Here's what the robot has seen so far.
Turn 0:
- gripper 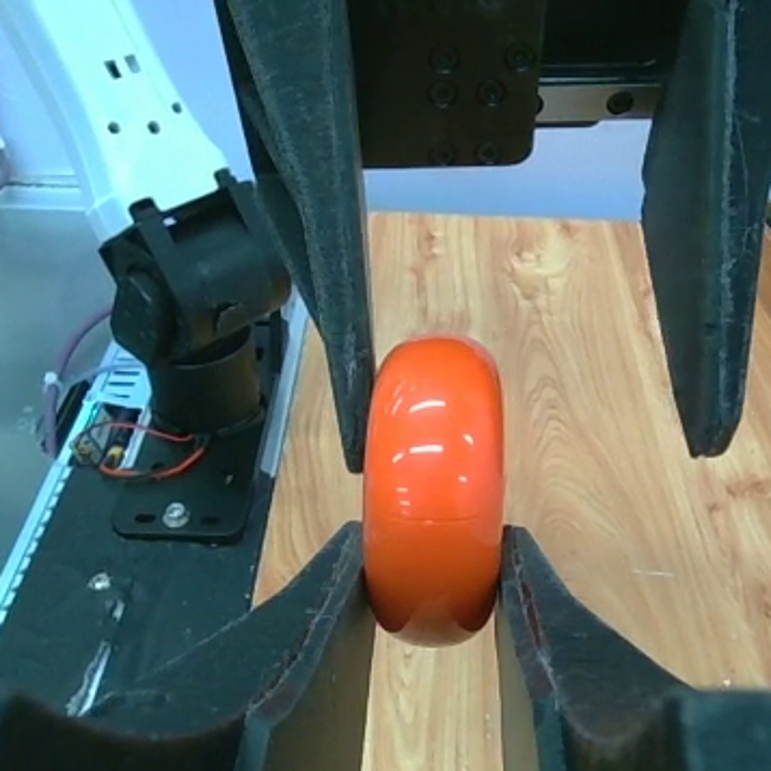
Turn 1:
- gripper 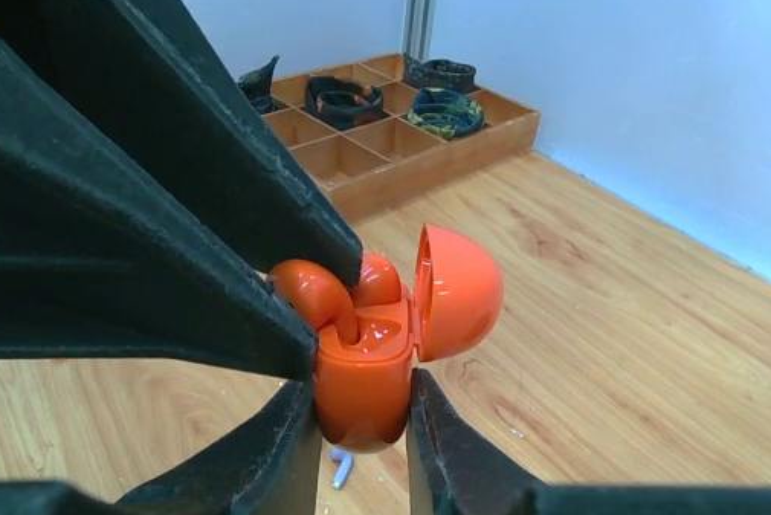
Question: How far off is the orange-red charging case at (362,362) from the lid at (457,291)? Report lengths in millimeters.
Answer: 23 mm

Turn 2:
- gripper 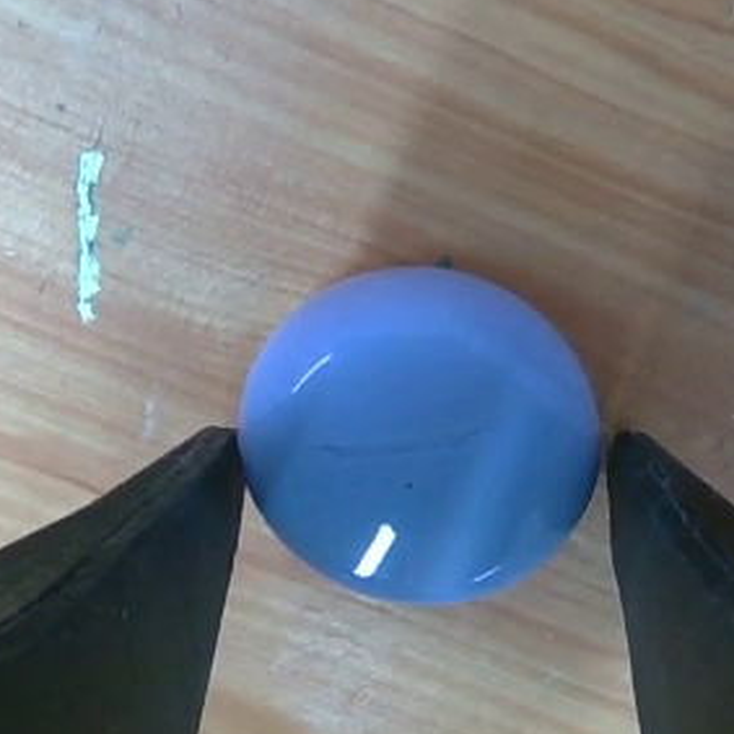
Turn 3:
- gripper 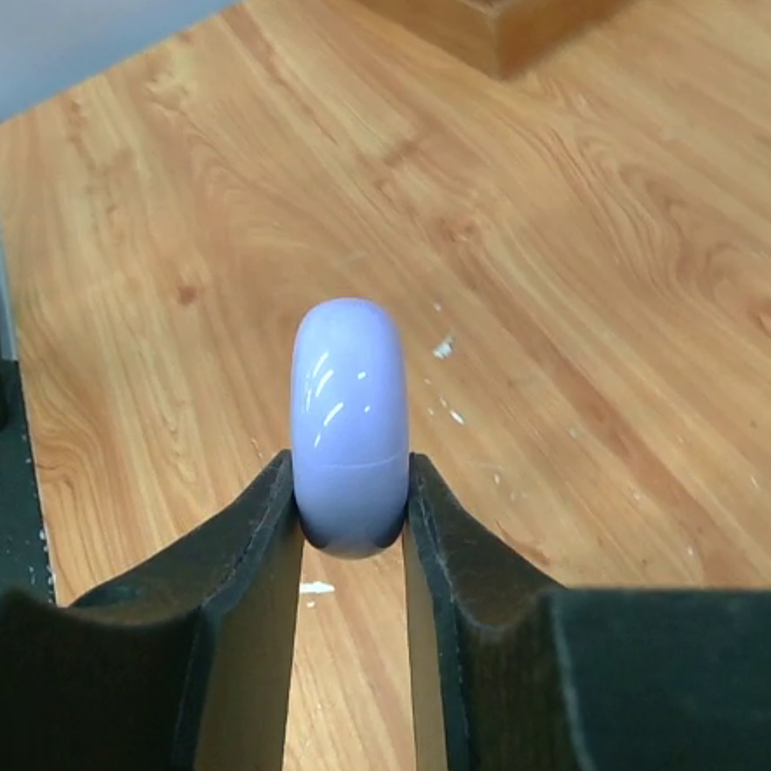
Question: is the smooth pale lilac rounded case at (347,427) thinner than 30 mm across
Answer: yes

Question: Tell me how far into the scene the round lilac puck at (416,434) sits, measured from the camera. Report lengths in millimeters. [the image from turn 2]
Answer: 127 mm

